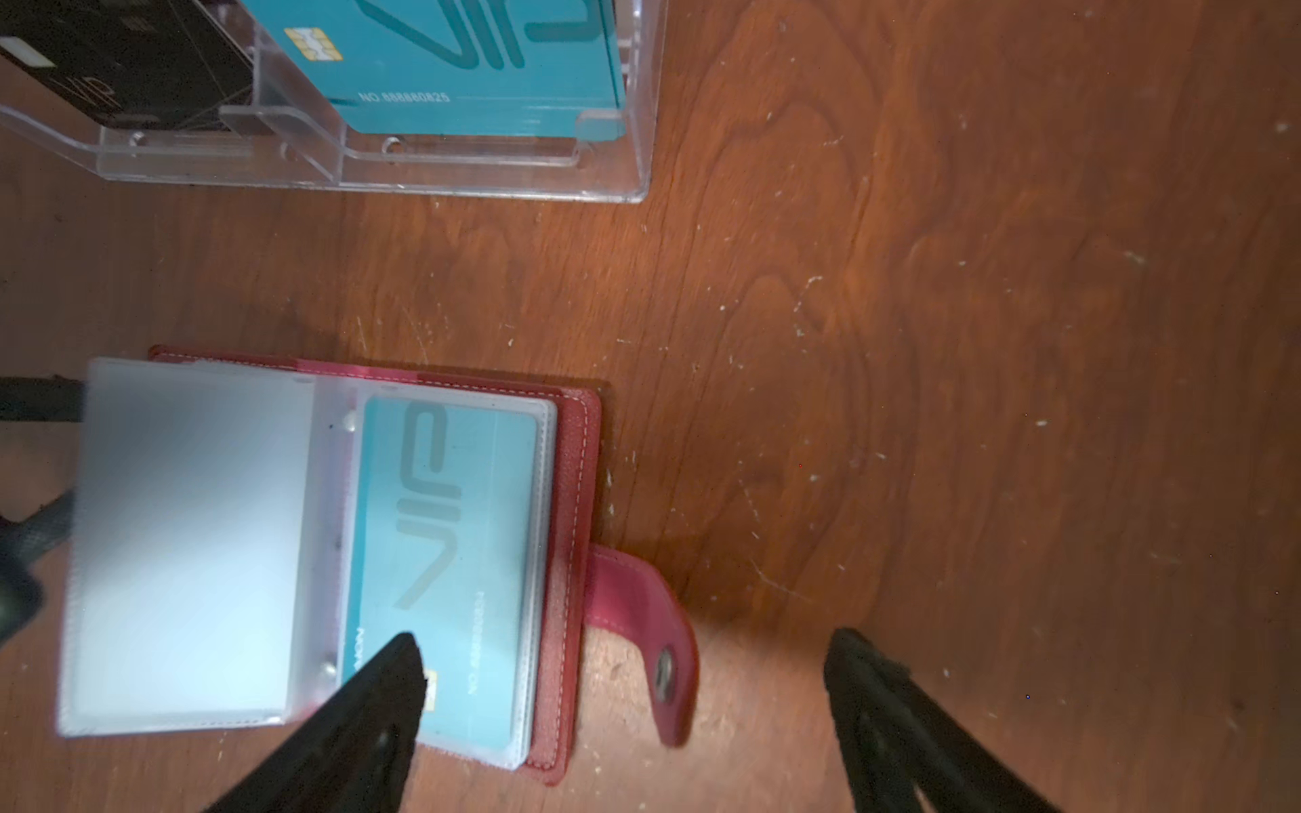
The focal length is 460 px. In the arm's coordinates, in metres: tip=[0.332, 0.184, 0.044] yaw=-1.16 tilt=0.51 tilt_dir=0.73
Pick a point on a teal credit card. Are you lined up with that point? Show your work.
Teal credit card: at (449, 461)
Where the gripper would land: (635, 606)
Error right in the image: about -0.054 m
Error up in the image: about 0.033 m
Image right, in the arm's axes = (cos(yaw), sin(yaw)) = (cos(-1.16), sin(-1.16)) = (0.399, -0.917)
Image up, in the arm's axes = (-sin(yaw), cos(yaw)) = (0.917, 0.399)
Move = error right * image right + error up * image up = -0.054 * (0.399, -0.917) + 0.033 * (0.917, 0.399) = (0.009, 0.063) m
Goal = tip + move = (0.332, 0.184) + (0.009, 0.063) = (0.341, 0.247) m
Distance to move = sqrt(0.009^2 + 0.063^2) = 0.064 m
Lined up (within 0.02 m)? 0.064 >= 0.02, so no
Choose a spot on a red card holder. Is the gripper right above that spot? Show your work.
Red card holder: at (607, 588)
Where the gripper would land: (635, 606)
Error right in the image: about -0.010 m
Error up in the image: about 0.000 m
Image right, in the arm's axes = (cos(yaw), sin(yaw)) = (cos(-1.16), sin(-1.16)) = (0.399, -0.917)
Image up, in the arm's axes = (-sin(yaw), cos(yaw)) = (0.917, 0.399)
Move = error right * image right + error up * image up = -0.010 * (0.399, -0.917) + 0.000 * (0.917, 0.399) = (-0.004, 0.009) m
Goal = tip + move = (0.332, 0.184) + (-0.004, 0.009) = (0.328, 0.193) m
Distance to move = sqrt((-0.004)^2 + 0.009^2) = 0.010 m
Lined up (within 0.02 m)? 0.010 < 0.02, so yes
